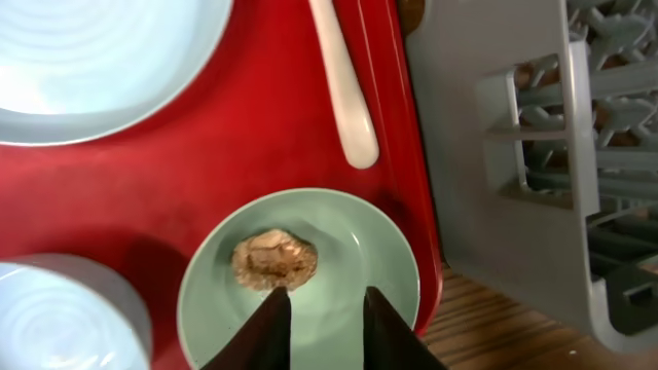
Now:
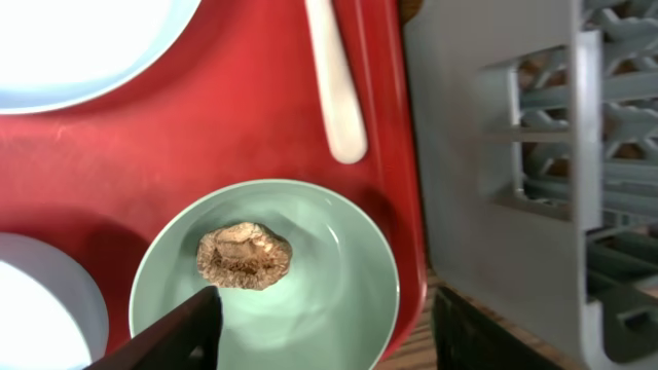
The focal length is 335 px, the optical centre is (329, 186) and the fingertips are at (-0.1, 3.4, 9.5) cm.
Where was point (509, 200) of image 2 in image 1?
[515, 193]
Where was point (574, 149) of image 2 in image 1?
[570, 145]
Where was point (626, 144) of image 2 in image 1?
[621, 133]
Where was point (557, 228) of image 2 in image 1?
[561, 216]
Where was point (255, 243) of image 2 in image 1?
[284, 248]
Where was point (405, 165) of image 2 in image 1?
[416, 167]
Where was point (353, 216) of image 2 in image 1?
[372, 217]
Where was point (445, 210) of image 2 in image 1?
[456, 206]
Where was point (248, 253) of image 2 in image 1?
[277, 257]
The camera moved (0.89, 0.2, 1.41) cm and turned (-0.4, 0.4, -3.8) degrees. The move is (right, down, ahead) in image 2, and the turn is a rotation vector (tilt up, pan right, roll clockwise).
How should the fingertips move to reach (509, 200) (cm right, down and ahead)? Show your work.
Same point in image 1: (515, 193)
Lens distortion: small
Without the rotation = (515, 193) rotated by (0.4, -0.4, 3.8) degrees = (511, 203)
Shift in y = 203 - 200 = 3 px, too small to triangulate
Depth by eye ≈ 14.5 cm
Right of the camera = (x - centre x) × depth / focal length = (509 - 329) × 14.5 / 335 = 7.8 cm
Down from the camera = (y - centre y) × depth / focal length = (200 - 186) × 14.5 / 335 = 0.6 cm
Offset = (right, down, depth) - fingertips = (7.8, 0.6, 14.5) - (-0.1, 3.4, 9.5) = (7.9, -2.8, 5.0) cm
Between the fingers? no
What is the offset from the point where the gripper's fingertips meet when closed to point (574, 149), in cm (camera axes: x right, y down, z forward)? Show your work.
Same point in image 1: (570, 145)
Lens distortion: small
Without the rotation = (570, 145) rotated by (0.4, -0.4, 3.8) degrees = (569, 159)
Shift in y = 159 - 149 = 10 px
Pixels from centre = 159 - 186 = -27 px
Depth = (focal length × move down - pixels from centre × move ahead) / shift = (335 × 0.2 - (-27) × 1.41) / 10 = (67 - (-38.07)) / 10 = 105.07 / 10 = 10.5 cm
Right of the camera = (x - centre x) × depth / focal length = (574 - 329) × 10.5 / 335 = 7.7 cm
Down from the camera = (y - centre y) × depth / focal length = (149 - 186) × 10.5 / 335 = -1.2 cm
Offset = (right, down, depth) - fingertips = (7.7, -1.2, 10.5) - (-0.1, 3.4, 9.5) = (7.8, -4.6, 1.0) cm
Between the fingers? no
